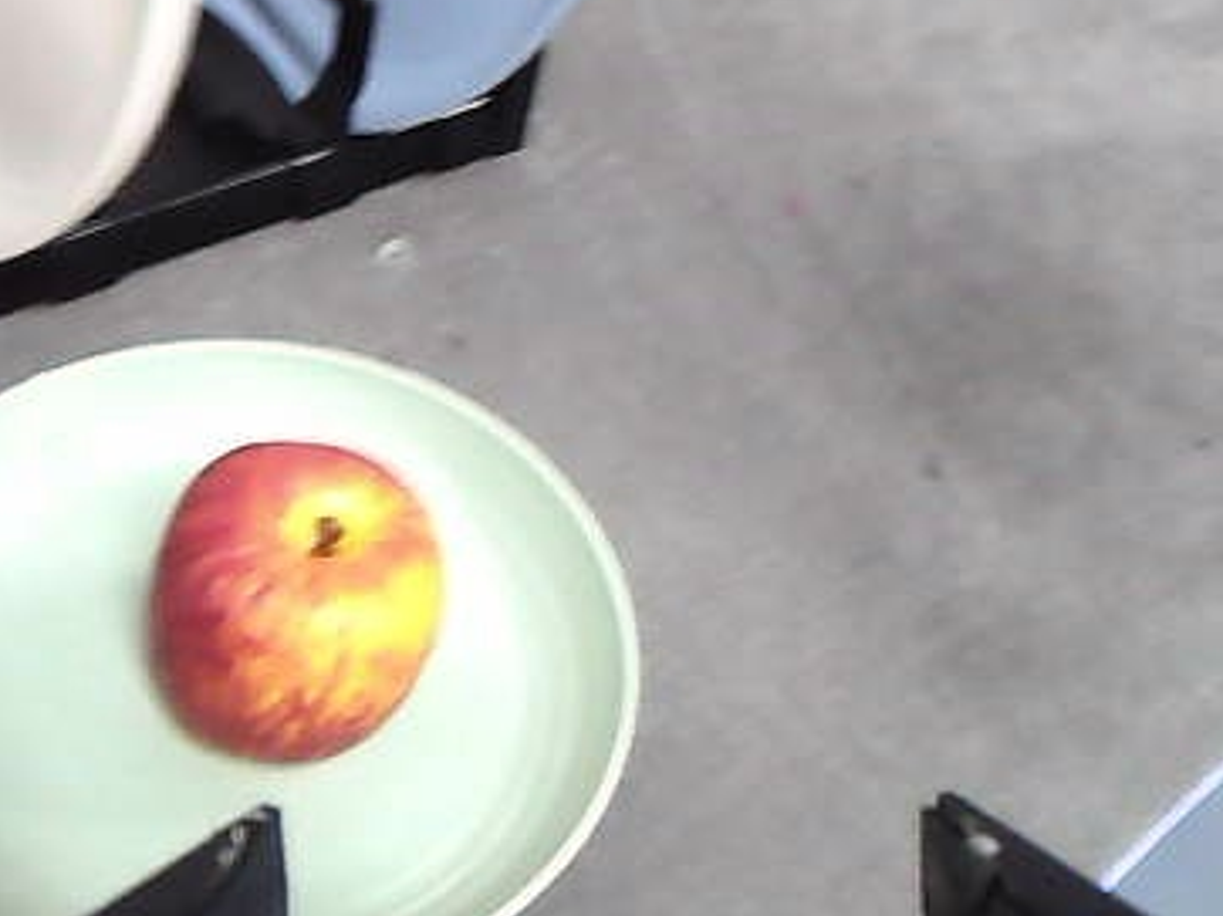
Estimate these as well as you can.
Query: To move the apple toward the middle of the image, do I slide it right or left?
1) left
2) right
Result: 2)
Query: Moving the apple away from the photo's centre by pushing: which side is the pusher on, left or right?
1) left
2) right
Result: 2)
